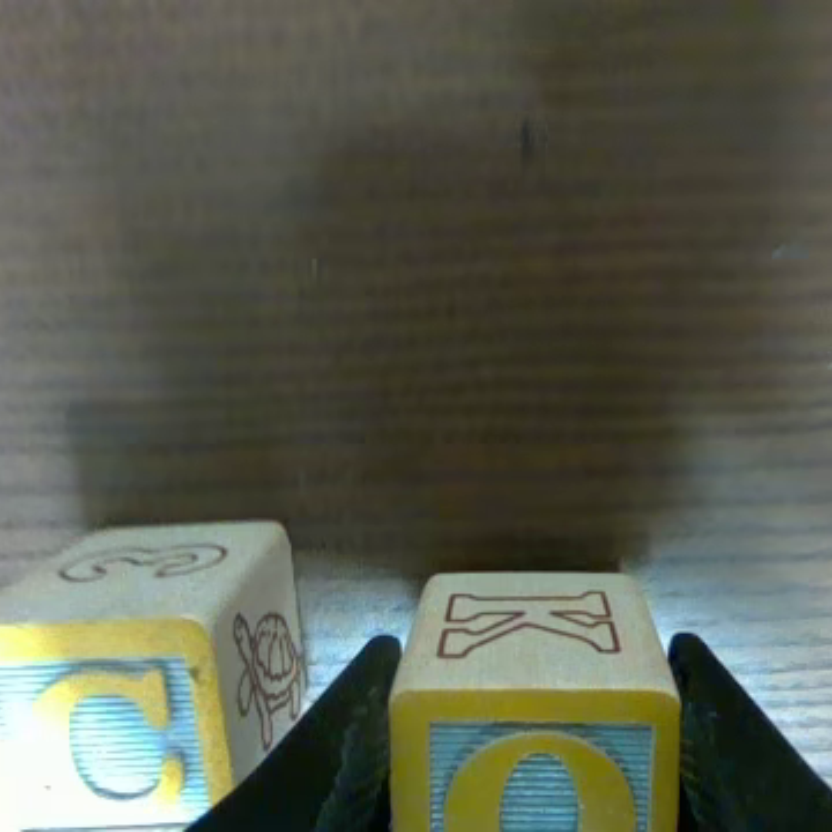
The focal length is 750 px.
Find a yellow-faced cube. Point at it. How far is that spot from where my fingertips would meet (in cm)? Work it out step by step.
Where the fingertips would meet: at (511, 682), depth ≈ 9.5 cm
Yellow-faced cube: at (537, 706), depth ≈ 7.1 cm
Ahead = object depth - fingertip depth = 7.1 - 9.5 = -2.4 cm
Right of the fingertips ≈ 0.3 cm
Down from the fingertips ≈ -0.6 cm
Total distance = √(ahead² + right² + down²) = √((-2.4)² + 0.3² + (-0.6)²) = 2.5 cm
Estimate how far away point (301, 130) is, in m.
0.098
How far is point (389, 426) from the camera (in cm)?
10.7
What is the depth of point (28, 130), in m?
0.098
